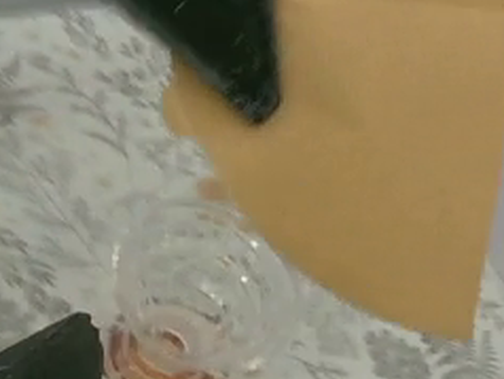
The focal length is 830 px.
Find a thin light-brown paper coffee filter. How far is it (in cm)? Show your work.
Pixel: (367, 183)
Endpoints: (166, 103), (502, 164)
Size in pixels = √((502 - 166)² + (164 - 103)²) = 341 px
Real size ≈ 10.7 cm
Depth = focal length × real size / size in pixels = 830 × 10.7 / 341 = 26.0 cm
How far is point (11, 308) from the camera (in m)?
0.597
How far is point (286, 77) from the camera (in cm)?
25.4
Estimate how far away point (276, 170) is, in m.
0.263
